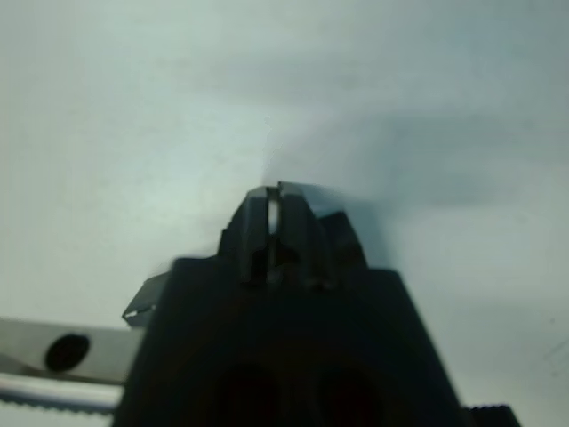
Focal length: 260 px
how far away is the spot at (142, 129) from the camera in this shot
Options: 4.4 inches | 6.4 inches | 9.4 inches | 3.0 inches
4.4 inches
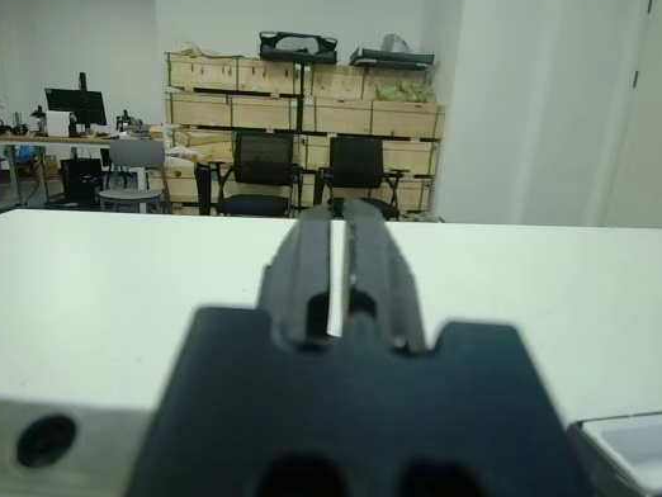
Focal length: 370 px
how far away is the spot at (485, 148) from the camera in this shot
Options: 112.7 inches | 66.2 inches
112.7 inches
